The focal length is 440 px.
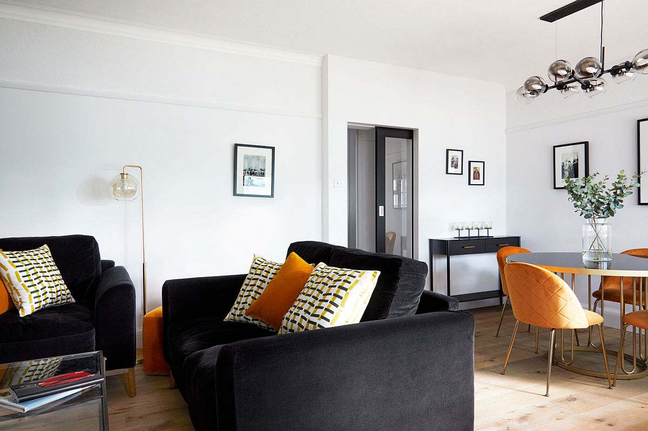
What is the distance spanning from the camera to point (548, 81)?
5090 mm

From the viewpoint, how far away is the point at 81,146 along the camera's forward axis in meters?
3.61

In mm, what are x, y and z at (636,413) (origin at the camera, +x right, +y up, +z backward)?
(1740, -1105, -2436)

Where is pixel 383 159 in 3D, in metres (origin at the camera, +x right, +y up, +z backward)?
(0.67, 0.64, -4.93)

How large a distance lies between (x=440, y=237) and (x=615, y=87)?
2.32m

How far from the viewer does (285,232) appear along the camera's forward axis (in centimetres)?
439

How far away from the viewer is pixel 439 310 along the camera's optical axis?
198cm

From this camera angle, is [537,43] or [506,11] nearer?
[506,11]

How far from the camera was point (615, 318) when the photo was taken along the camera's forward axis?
4.39m

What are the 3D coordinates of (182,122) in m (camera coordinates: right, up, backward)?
(-1.28, 0.84, -3.96)

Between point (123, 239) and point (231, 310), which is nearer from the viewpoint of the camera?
point (231, 310)

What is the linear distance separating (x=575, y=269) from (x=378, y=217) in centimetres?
233

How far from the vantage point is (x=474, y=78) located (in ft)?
17.5

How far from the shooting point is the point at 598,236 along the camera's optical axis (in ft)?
10.2

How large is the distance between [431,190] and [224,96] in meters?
2.53

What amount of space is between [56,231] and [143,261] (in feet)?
2.38

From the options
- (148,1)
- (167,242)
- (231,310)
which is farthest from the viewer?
(167,242)

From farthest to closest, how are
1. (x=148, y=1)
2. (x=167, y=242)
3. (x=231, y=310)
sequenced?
(x=167, y=242), (x=148, y=1), (x=231, y=310)

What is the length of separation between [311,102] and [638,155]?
3.21 meters

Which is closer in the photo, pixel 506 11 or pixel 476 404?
pixel 476 404

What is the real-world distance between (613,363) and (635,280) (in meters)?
0.65

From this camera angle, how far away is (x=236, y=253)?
4.18 metres

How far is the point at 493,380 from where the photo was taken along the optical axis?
9.68ft
